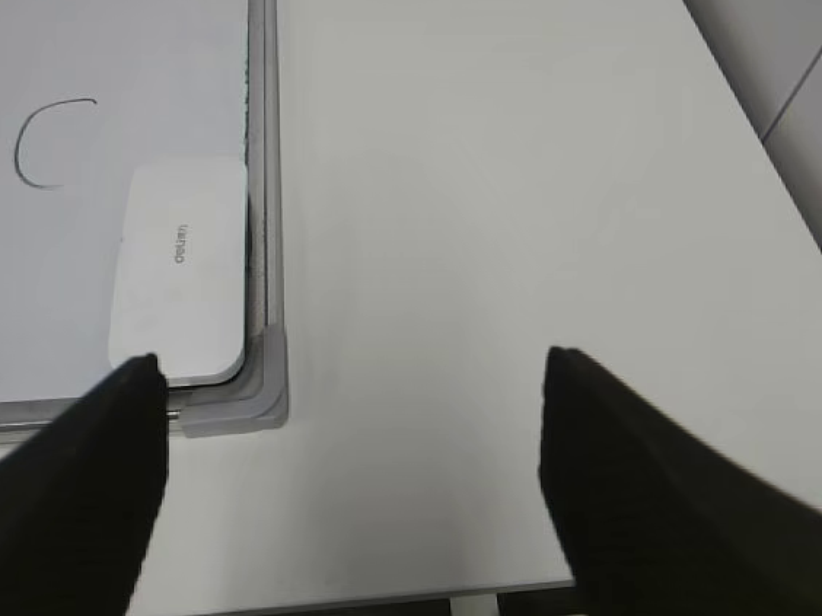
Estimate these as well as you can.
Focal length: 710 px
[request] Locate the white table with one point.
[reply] x=472, y=190
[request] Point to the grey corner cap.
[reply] x=254, y=388
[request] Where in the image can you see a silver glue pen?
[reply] Silver glue pen not visible.
